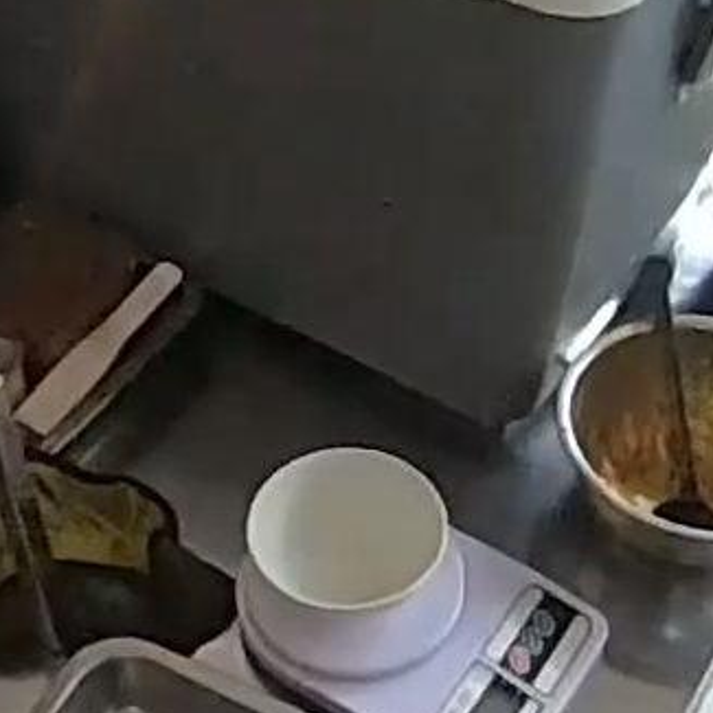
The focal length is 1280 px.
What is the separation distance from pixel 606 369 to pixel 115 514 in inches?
12.75

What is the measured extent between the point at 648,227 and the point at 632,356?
8.4 centimetres

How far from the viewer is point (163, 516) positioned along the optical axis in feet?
2.600

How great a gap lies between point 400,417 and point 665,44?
31.7 cm

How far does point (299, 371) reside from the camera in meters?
0.914

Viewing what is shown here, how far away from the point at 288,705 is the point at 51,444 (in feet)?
0.779

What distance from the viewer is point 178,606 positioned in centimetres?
73.6

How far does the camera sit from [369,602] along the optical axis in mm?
699

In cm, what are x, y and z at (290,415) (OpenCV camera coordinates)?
(-4.7, 4.3, 91.5)

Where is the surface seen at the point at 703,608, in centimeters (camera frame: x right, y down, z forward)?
(21.8, 15.9, 81.4)

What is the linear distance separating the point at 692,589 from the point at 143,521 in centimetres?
35.1

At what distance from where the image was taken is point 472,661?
70.7 cm

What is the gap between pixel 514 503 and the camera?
866mm

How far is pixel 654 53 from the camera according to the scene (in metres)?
0.691

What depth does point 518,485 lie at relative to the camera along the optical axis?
0.868 metres

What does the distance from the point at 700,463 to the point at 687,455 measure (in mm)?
20

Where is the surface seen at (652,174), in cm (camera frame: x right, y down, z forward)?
(17.6, -10.8, 78.6)

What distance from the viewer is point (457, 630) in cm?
71.5
